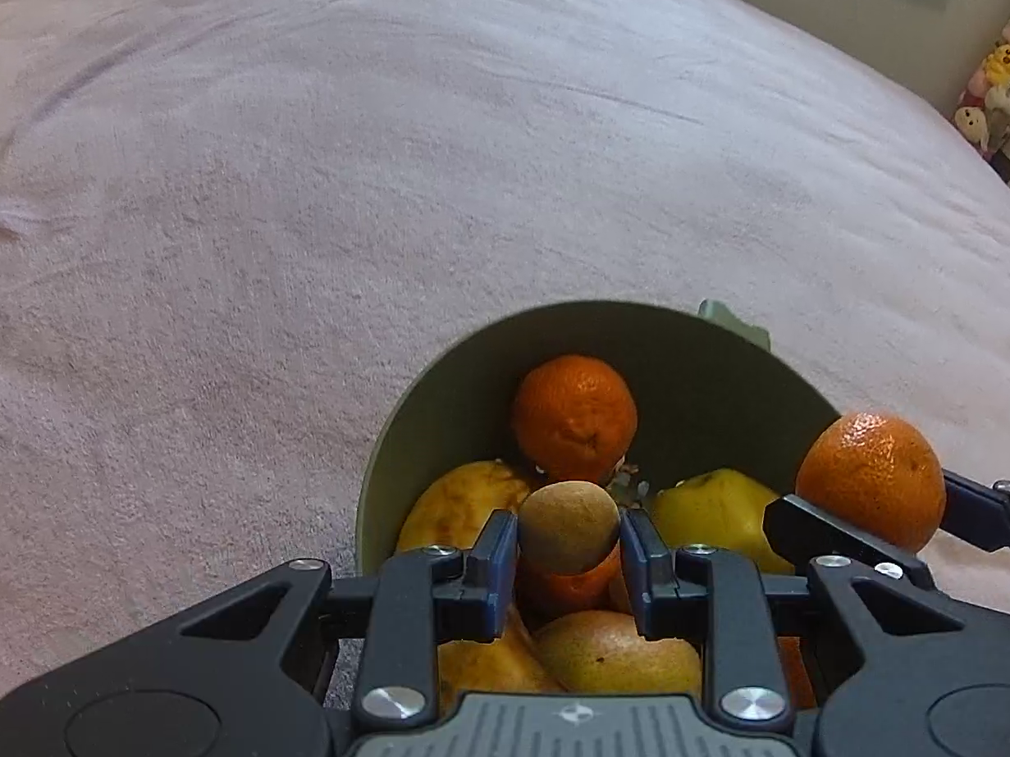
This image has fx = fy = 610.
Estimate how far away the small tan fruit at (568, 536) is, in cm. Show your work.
Physical size ≈ 2.4 cm
Opposite edges: (568, 481), (568, 575)
Size in the image = 575 - 481 = 94 px
Distance from the camera = focal length × physical size / size in the image = 610 × 2.4 / 94 = 15.6 cm
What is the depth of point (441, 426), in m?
0.191
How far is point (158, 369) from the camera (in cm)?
21.5
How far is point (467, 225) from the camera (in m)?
0.338
